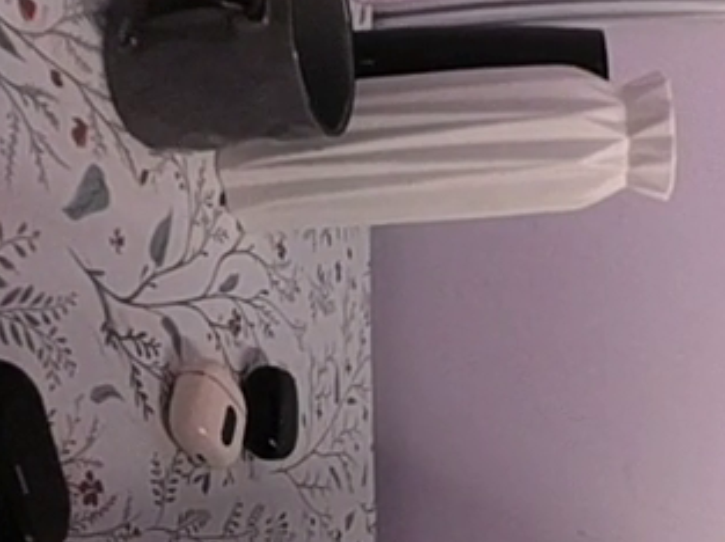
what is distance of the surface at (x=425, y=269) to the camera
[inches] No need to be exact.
About 31 in.
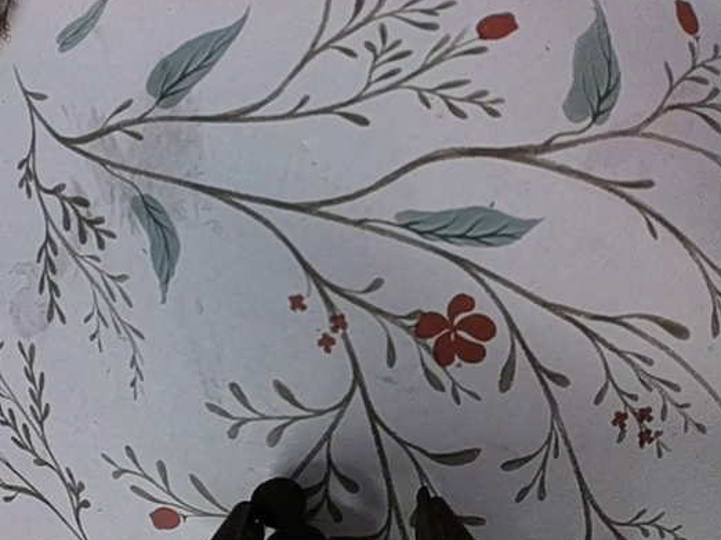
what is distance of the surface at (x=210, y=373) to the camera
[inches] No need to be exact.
About 4 in.
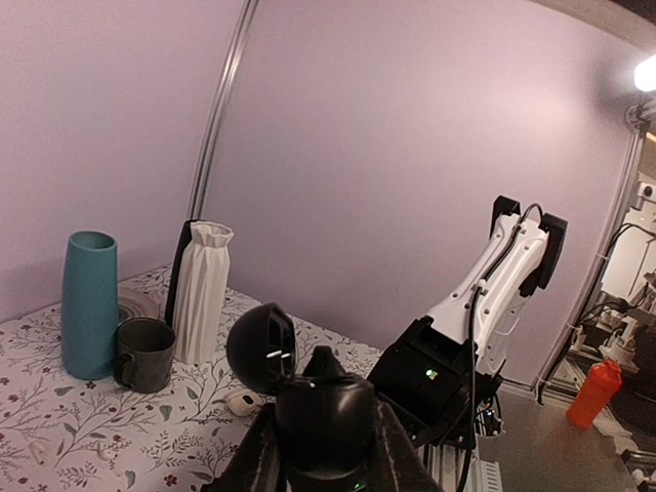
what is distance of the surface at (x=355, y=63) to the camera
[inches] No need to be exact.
About 30 in.
